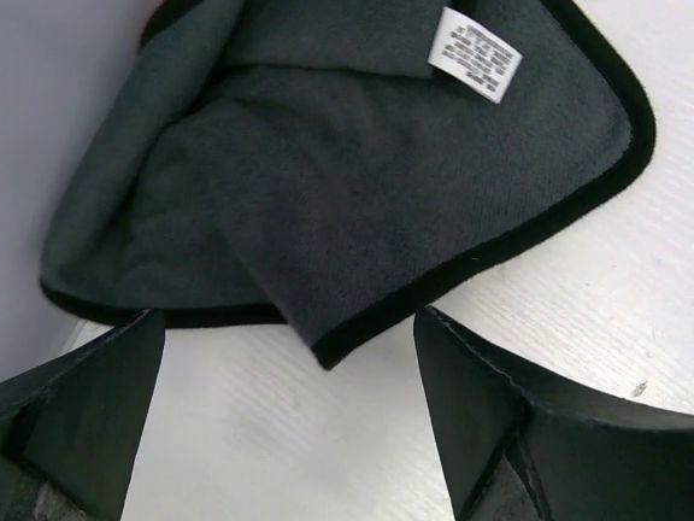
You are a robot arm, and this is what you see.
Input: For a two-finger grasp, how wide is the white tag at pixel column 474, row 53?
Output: 2.0 cm
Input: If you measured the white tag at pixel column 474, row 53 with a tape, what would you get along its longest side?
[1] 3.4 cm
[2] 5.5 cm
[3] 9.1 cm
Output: [1]
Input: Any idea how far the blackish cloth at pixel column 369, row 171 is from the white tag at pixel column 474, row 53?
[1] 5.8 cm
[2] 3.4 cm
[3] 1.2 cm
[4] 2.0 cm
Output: [1]
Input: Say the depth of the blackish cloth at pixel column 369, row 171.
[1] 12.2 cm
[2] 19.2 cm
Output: [2]
